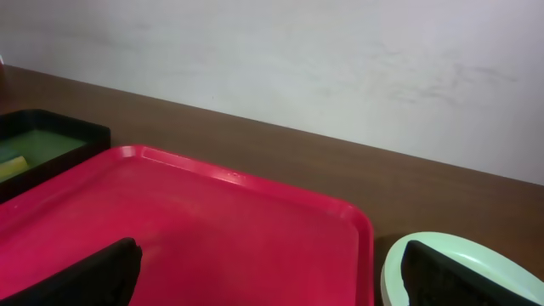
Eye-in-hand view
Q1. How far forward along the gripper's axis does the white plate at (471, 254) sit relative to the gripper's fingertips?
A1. Around 16.4 cm.

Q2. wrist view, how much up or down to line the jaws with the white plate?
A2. Down 16.4 cm.

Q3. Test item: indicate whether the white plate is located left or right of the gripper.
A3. Right.

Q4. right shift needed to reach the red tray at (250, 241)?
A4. No.

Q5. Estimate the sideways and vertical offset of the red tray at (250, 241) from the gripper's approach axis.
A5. Left 2.4 cm, down 15.8 cm.

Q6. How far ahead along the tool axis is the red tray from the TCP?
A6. Around 17.7 cm.

